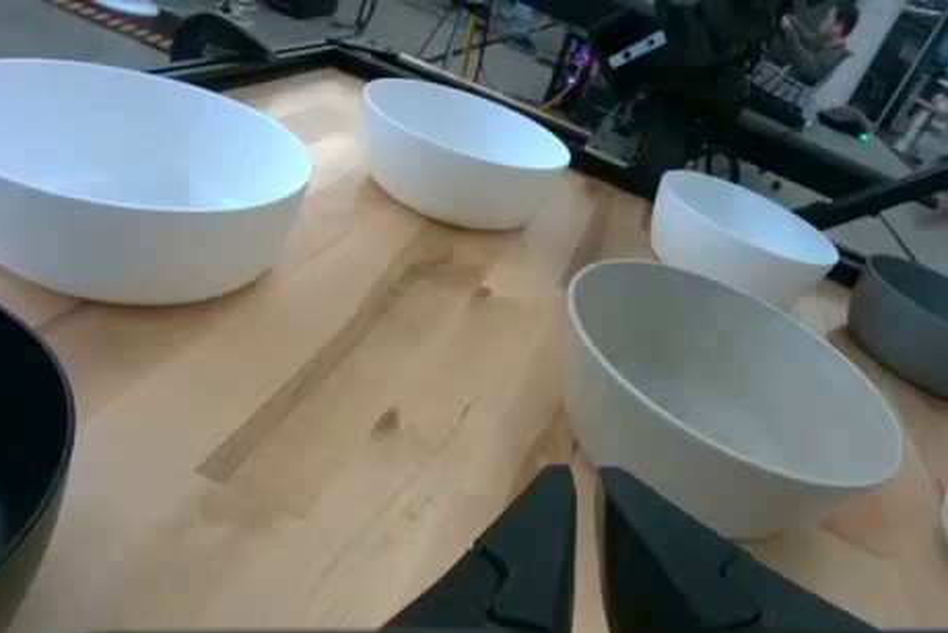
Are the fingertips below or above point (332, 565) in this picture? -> above
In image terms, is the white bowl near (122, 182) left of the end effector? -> yes
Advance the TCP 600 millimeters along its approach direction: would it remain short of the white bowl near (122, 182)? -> no
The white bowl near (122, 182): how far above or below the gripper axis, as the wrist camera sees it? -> 33 millimeters up
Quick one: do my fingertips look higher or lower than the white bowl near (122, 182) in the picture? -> lower
